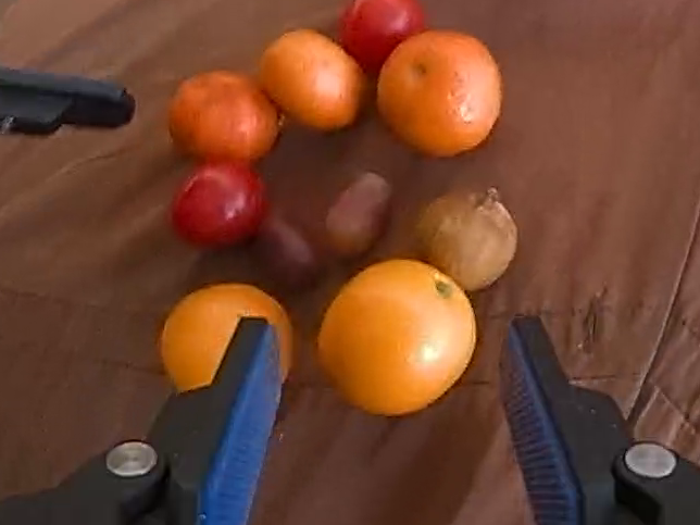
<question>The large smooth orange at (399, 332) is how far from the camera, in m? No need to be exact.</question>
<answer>Somewhere near 0.15 metres.</answer>
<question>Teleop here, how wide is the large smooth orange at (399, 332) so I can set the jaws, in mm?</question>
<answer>Probably around 38 millimetres.</answer>
